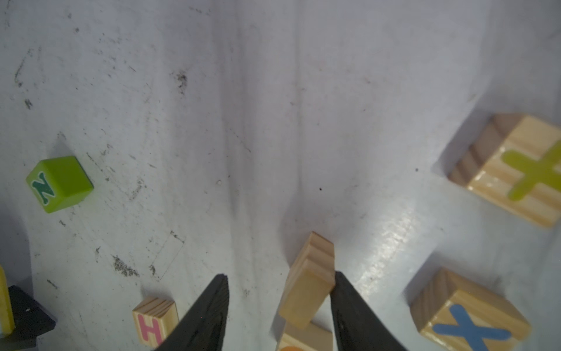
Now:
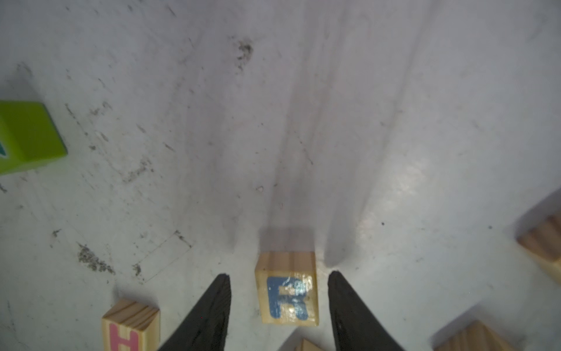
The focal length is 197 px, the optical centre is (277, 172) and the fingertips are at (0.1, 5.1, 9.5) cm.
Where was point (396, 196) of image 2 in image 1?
[324, 161]
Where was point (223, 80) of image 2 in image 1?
[174, 106]
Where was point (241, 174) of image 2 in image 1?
[203, 173]
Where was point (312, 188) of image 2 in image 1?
[256, 172]
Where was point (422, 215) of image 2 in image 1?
[352, 173]
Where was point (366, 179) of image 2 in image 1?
[295, 153]
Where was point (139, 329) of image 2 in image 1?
[157, 317]
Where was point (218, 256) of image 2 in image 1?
[204, 246]
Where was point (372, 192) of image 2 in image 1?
[303, 163]
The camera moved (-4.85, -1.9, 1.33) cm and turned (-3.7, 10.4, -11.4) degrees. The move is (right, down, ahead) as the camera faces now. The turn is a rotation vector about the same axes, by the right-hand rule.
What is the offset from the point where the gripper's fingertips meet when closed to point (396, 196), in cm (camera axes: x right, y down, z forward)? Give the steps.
Match in image 1: (324, 161)
Lens distortion: small
Corrected for the turn = (324, 161) rotated by (3.7, -10.4, 11.4) degrees = (290, 155)
Shift in x = 290 - 396 = -106 px
Pixels from centre = 290 - 277 = 13 px
Depth = (focal length · move right - pixels from centre · move ahead) / shift = (197 · (-4.85) - 13 · 1.33) / (-106) = (-955.45 - 17.29) / (-106) = -972.74 / (-106) = 9.2 cm
Right of the camera = (x - centre x) · depth / focal length = (396 - 277) · 9.2 / 197 = 5.6 cm
Down from the camera = (y - centre y) · depth / focal length = (196 - 172) · 9.2 / 197 = 1.1 cm
From the fingertips = (right, down, depth) - fingertips = (5.6, 1.1, 9.2) - (0.1, 5.1, 9.5) = (5.5, -4.0, -0.3) cm
Between the fingers? no
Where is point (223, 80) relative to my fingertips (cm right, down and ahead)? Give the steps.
Match in image 1: (174, 106)
Lens distortion: small
Corrected for the turn = (174, 106) rotated by (3.7, -10.4, 11.4) degrees = (139, 57)
Shift in x = 139 - 223 = -84 px
Pixels from centre = 139 - 277 = -138 px
Depth = (focal length · move right - pixels from centre · move ahead) / shift = (197 · (-4.85) - (-138) · 1.33) / (-84) = (-955.45 - (-183.54)) / (-84) = -771.91 / (-84) = 9.2 cm
Right of the camera ≈ -2.5 cm
Down from the camera ≈ -4.0 cm
From the fingertips = (right, down, depth) - fingertips = (-2.5, -4.0, 9.2) - (0.1, 5.1, 9.5) = (-2.6, -9.1, -0.3) cm
Between the fingers? no
